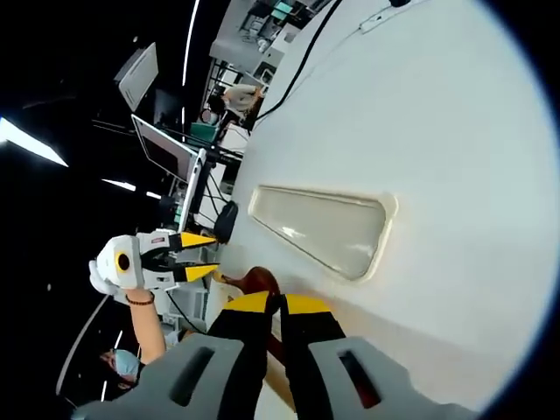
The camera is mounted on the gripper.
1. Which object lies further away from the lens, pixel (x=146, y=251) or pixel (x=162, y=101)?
Pixel (x=162, y=101) lies farther out.
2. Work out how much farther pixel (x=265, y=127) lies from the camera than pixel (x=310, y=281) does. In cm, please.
27.3 cm farther.
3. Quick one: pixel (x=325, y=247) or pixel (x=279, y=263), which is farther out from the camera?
My answer is pixel (x=279, y=263).
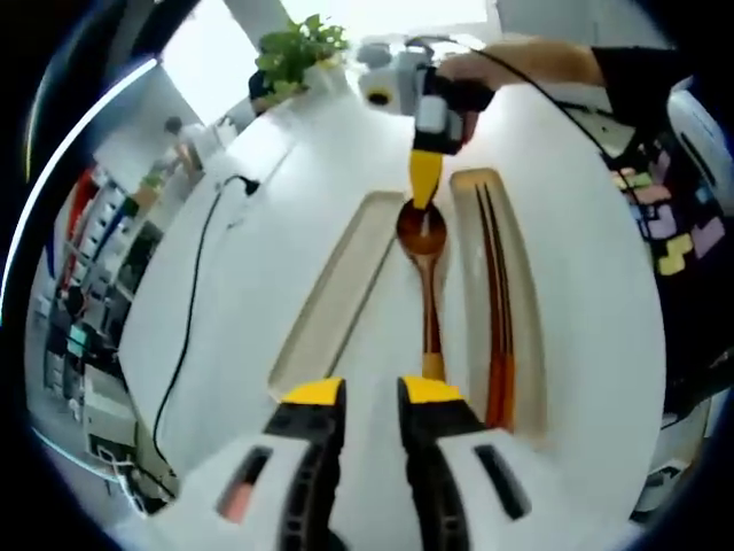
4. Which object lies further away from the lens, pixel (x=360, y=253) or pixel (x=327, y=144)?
Pixel (x=327, y=144) lies farther out.
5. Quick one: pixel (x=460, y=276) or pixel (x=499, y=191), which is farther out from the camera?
My answer is pixel (x=499, y=191).
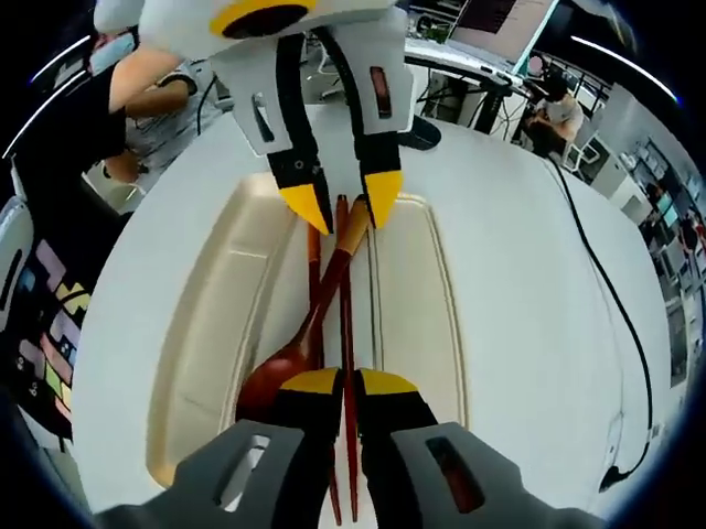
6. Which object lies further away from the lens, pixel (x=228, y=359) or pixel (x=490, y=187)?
Pixel (x=490, y=187) lies farther out.
